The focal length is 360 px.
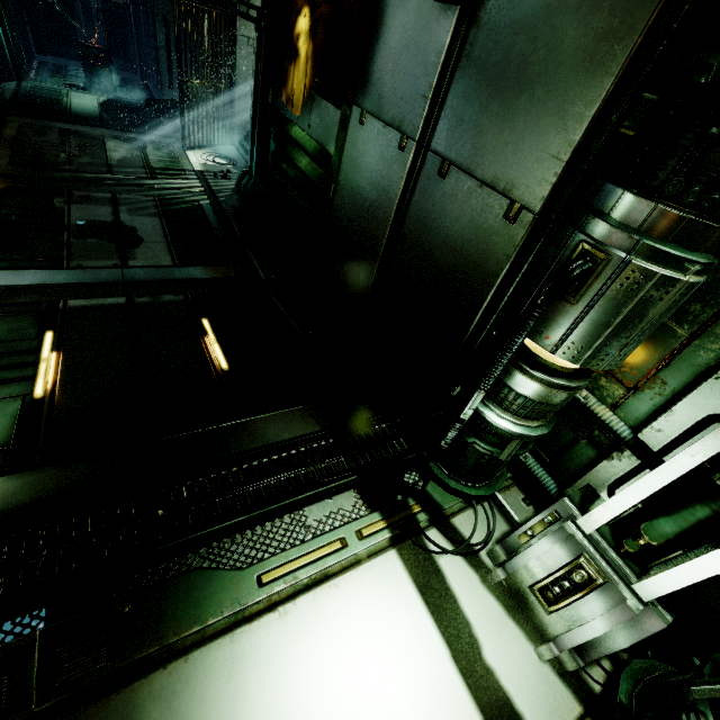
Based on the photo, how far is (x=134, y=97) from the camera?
12.3 metres

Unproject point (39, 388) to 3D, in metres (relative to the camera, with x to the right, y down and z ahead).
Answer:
(-2.84, 0.25, 3.20)

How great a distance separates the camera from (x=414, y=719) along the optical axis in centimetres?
206

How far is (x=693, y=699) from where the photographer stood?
1.92 meters

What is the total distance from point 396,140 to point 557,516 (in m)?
4.18

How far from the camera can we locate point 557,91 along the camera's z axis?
267cm

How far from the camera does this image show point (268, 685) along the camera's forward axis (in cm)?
201

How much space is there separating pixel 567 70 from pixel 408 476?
3400 mm

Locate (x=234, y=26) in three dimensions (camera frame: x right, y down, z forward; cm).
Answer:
(-318, -846, 913)

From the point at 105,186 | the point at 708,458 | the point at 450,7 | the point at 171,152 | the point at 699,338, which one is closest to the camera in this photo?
the point at 708,458

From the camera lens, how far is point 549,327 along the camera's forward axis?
210 cm

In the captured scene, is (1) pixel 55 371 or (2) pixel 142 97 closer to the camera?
(1) pixel 55 371

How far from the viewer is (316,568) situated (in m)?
2.46

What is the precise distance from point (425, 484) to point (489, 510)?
2.00ft

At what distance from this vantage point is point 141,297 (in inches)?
190

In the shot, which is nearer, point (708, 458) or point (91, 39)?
point (708, 458)

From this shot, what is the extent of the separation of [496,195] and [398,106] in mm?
1856

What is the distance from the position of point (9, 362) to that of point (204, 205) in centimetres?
526

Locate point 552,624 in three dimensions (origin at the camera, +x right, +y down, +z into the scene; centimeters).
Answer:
(132, 181, 246)

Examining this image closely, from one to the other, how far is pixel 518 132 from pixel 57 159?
894cm

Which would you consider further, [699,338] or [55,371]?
[55,371]

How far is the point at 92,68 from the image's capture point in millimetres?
11484

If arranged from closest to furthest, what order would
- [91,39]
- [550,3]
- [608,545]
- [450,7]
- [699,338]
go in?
[699,338] → [608,545] → [550,3] → [450,7] → [91,39]
